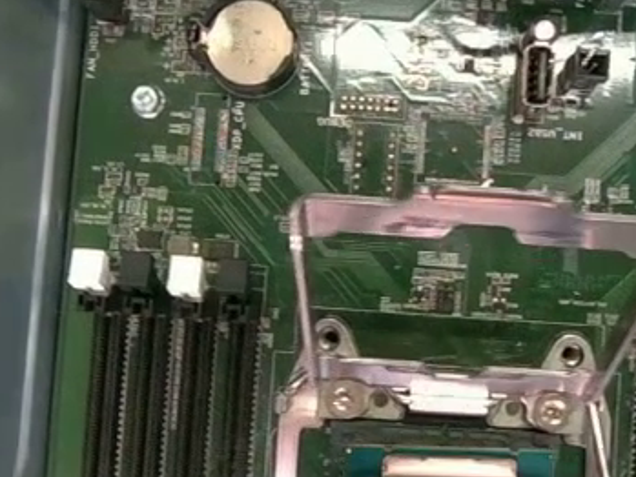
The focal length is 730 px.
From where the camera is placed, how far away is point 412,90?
0.17m

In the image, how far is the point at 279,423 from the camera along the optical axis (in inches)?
6.53

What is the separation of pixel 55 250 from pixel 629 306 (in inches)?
5.27

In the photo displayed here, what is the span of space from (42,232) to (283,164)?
5.6 cm

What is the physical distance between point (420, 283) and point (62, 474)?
9.3 centimetres

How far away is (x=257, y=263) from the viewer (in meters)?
0.17

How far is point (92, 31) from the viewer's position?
0.587 feet

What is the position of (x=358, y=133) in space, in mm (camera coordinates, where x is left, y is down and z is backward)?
(-10, -25, -171)

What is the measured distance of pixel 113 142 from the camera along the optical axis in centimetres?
17.7

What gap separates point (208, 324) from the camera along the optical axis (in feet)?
0.55

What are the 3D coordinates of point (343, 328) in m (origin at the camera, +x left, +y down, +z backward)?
(-0.006, 0.021, -0.168)

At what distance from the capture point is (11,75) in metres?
0.15

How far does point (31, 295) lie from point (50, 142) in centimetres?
3.5

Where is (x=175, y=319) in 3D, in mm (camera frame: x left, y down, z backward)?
(32, 18, -168)

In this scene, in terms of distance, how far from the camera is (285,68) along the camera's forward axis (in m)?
0.17

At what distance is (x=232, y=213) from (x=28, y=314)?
50 mm

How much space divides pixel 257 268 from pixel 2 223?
5.4cm

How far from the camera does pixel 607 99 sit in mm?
165
